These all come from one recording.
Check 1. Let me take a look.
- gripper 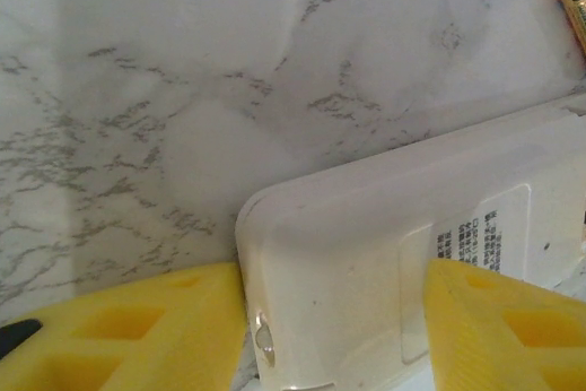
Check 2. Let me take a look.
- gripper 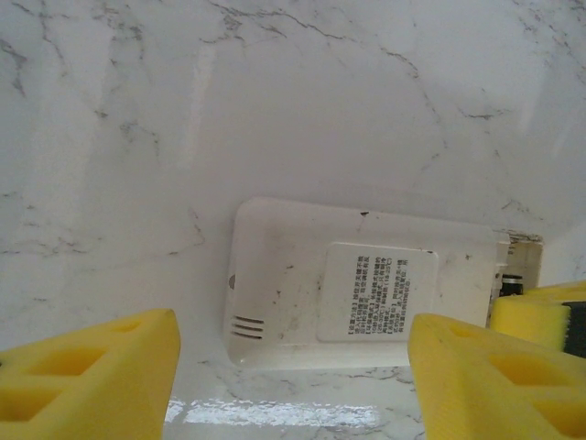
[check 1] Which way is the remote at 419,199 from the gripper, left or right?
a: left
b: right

b

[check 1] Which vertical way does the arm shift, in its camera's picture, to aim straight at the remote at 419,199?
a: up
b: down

a

